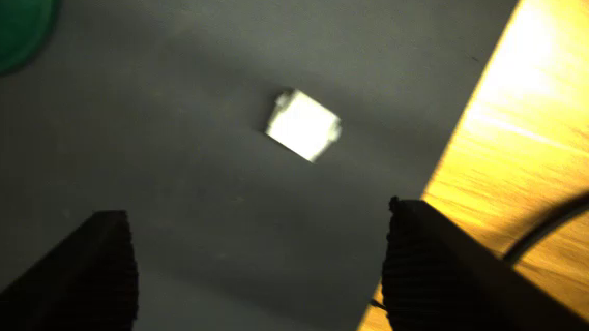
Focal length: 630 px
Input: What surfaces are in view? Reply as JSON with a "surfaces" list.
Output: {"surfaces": ["dark grey mat", "light wood-grain surface"]}
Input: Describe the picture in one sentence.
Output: A small white blocky object lies on a dark grey surface between two black gripper fingers, with part of a green object at the top left and a black cable over a wood-grain surface on the right.
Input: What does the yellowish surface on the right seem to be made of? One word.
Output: Wood
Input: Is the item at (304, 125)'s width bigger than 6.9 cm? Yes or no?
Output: No.
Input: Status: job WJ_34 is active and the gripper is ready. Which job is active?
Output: The active job is WJ_34.
